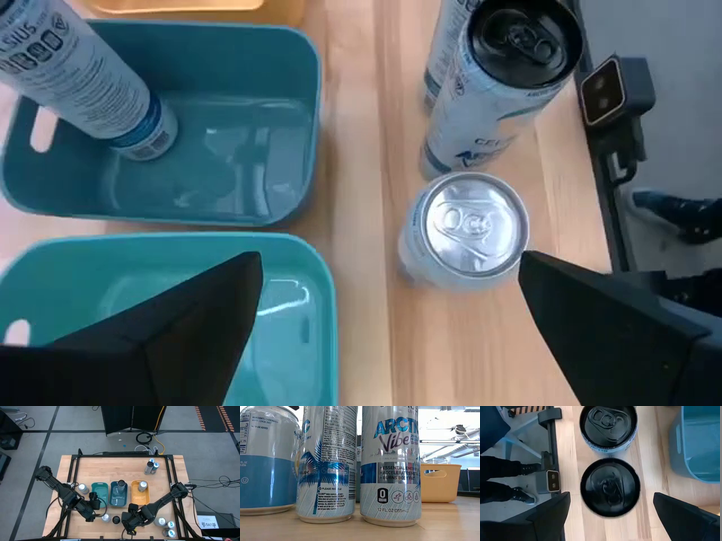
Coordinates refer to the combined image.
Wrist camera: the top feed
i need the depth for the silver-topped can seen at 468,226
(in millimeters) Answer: Close to 180 mm.
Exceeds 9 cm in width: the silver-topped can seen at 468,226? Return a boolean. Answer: False
